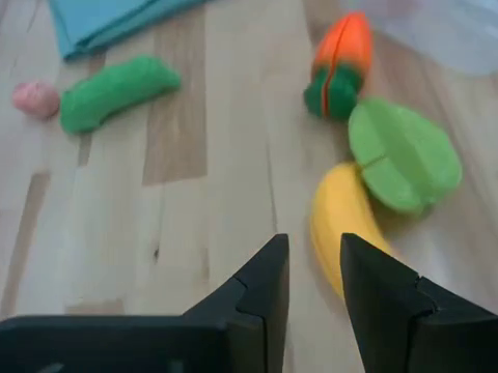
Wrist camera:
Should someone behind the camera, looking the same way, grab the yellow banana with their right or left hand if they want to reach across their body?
left

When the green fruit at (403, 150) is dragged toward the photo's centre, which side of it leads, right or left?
left

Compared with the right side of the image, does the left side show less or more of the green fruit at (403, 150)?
less

